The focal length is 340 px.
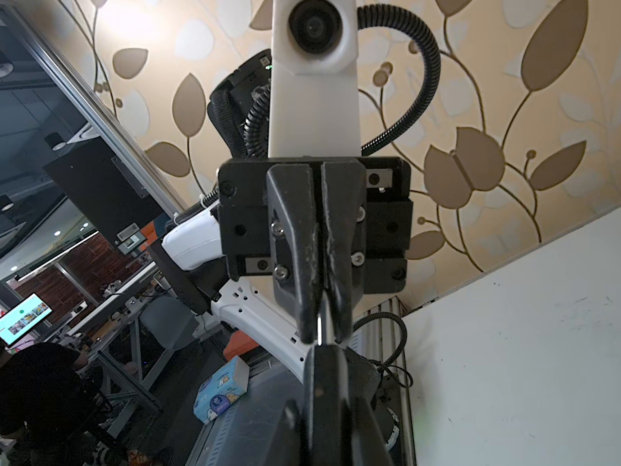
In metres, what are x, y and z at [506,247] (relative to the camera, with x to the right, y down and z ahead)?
(0.421, 0.028, 0.704)

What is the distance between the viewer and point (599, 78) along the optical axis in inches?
21.83

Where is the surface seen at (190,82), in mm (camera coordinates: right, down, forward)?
(-240, -285, 688)

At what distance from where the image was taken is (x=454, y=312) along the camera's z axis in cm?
63.6

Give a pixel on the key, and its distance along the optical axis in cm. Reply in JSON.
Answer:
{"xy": [320, 319], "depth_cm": 10.6}

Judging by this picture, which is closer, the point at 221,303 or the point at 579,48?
the point at 221,303

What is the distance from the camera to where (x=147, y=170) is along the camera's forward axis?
2.532 feet

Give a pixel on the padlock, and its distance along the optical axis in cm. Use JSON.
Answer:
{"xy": [324, 385], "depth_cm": 8.9}

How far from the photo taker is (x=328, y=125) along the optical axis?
0.169 meters

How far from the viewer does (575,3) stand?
0.520 m

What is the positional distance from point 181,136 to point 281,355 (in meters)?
0.502

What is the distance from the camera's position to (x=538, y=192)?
2.124 feet

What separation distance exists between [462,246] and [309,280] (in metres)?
0.694

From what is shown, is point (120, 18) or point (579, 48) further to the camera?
point (120, 18)

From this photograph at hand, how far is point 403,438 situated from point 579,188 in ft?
1.788

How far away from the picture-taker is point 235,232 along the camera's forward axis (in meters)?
0.184

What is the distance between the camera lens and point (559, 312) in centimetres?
49.2

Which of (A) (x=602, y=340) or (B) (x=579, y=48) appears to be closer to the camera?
(A) (x=602, y=340)

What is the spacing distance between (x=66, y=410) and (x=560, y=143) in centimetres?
295.3
